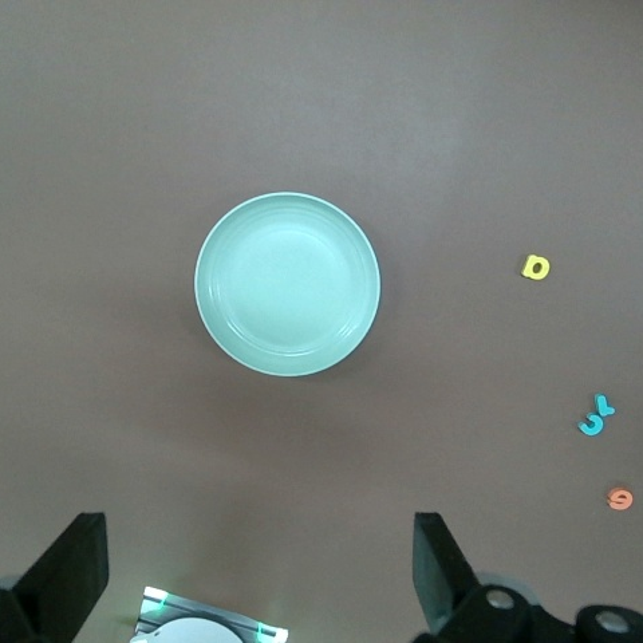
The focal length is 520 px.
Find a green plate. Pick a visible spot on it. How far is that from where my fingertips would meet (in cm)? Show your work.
Where the fingertips would meet: pixel (262, 523), depth ≈ 16.4 cm
Green plate: pixel (286, 283), depth ≈ 57.0 cm
Ahead = object depth - fingertip depth = 57.0 - 16.4 = 40.6 cm
Right of the fingertips ≈ 0.1 cm
Down from the fingertips ≈ -11.1 cm
Total distance = √(ahead² + right² + down²) = √(40.6² + 0.1² + (-11.1)²) = 42.1 cm
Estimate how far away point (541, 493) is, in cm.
61.7
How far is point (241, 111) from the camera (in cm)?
54.0
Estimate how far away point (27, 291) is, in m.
0.596
